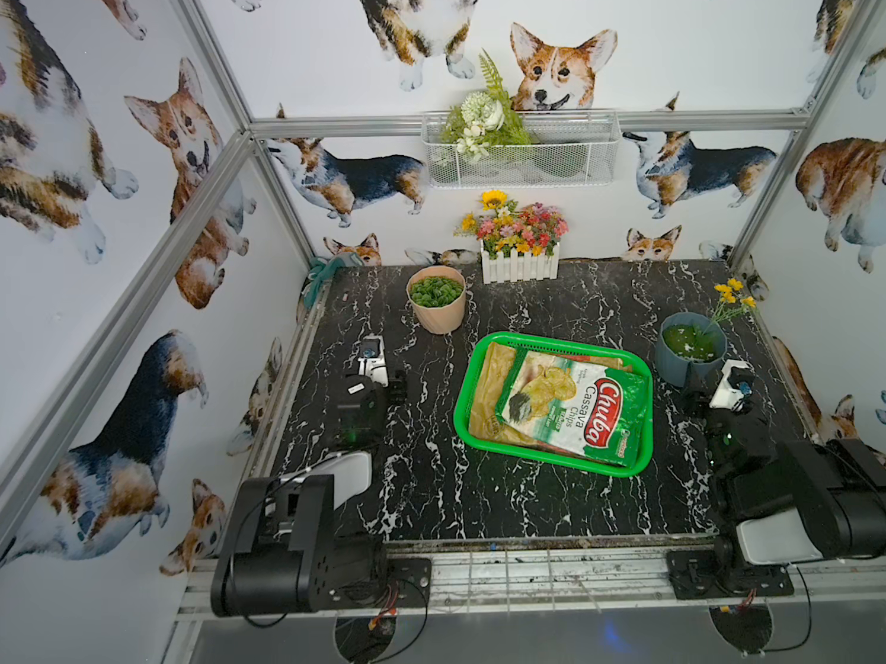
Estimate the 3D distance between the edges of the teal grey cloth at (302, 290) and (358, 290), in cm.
15.5
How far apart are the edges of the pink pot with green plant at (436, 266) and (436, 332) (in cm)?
16.3
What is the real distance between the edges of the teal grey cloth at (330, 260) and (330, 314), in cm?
16.2
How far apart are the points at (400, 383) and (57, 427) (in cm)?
44.0
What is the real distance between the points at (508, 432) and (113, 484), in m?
0.601
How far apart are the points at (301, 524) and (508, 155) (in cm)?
69.9
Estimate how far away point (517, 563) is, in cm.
78.1
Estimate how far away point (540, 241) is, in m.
1.081
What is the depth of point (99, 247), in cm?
59.6
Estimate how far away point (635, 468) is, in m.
0.783
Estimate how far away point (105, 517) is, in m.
0.599
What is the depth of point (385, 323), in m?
1.123
